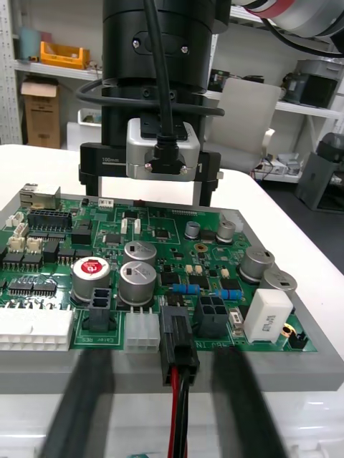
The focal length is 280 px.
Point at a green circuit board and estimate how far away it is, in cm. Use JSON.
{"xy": [214, 256], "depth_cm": 18.5}
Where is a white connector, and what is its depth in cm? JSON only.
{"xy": [139, 333], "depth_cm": 11.3}
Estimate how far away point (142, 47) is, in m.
0.194
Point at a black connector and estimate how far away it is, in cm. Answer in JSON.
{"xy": [177, 342], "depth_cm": 10.7}
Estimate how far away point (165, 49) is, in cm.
19.5
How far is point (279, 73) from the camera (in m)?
3.078
